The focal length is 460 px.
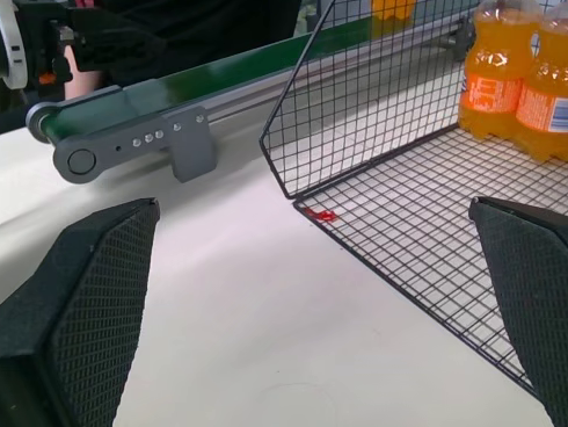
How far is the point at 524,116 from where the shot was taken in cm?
40.3

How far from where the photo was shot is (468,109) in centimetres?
44.3

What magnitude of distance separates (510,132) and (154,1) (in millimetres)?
634

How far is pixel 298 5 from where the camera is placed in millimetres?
903

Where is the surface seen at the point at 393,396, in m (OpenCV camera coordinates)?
(0.059, 0.098, 0.251)

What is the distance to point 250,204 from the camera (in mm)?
400

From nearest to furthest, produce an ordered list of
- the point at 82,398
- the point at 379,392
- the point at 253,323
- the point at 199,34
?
the point at 82,398 → the point at 379,392 → the point at 253,323 → the point at 199,34

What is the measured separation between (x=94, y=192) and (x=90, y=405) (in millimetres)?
406

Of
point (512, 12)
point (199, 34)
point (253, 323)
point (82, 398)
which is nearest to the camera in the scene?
point (82, 398)

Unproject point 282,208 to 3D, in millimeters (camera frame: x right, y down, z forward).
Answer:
(-1, -5, 393)

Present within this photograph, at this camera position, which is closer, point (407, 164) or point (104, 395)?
point (104, 395)

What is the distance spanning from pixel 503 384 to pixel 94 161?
1.080 feet

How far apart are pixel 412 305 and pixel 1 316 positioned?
27.0 centimetres

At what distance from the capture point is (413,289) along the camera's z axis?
30.9 centimetres

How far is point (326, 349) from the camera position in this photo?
0.28 m

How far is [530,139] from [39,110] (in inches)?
17.78

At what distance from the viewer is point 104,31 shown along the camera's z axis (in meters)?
0.34

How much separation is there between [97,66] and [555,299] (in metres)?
0.37

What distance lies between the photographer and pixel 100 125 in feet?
1.28

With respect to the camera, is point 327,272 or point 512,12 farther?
point 512,12

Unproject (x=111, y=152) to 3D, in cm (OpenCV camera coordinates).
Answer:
(-14.5, -5.1, 37.8)

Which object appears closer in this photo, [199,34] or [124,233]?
[124,233]

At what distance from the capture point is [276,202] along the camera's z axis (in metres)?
0.40
